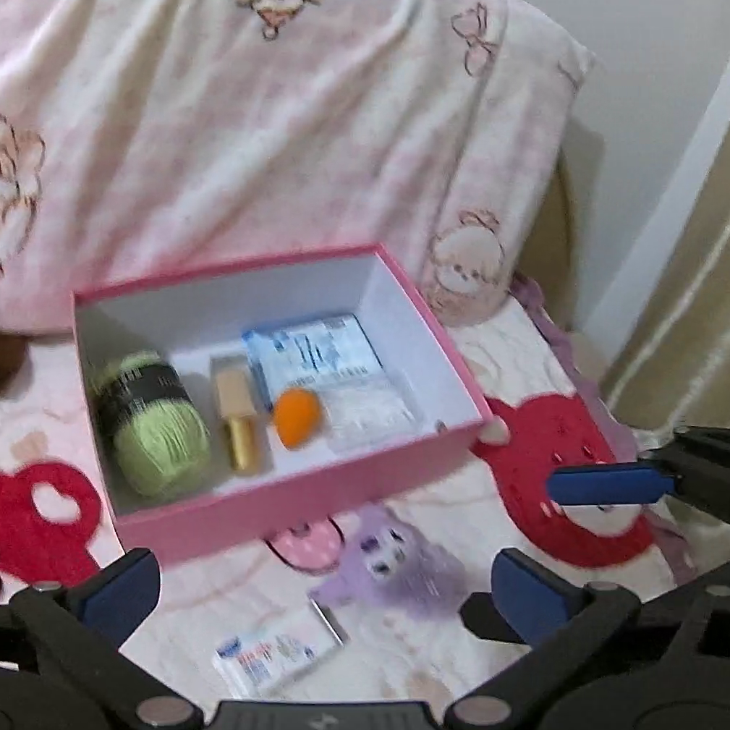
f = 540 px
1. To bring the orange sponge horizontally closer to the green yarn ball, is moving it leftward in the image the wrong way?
No.
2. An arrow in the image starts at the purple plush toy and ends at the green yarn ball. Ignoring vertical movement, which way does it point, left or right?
Left.
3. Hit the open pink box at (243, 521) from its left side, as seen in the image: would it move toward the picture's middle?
Yes.
